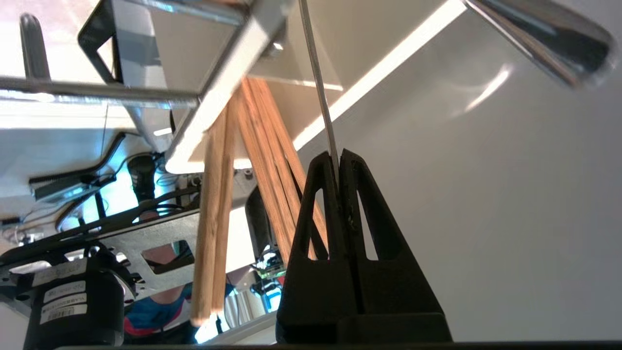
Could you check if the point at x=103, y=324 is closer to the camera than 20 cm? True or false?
False.
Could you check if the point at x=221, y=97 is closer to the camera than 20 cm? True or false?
True.
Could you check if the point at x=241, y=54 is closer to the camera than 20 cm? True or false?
True.
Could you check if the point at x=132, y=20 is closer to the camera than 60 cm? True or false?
True.
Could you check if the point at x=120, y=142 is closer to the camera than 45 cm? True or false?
False.
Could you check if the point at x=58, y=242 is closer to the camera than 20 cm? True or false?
False.
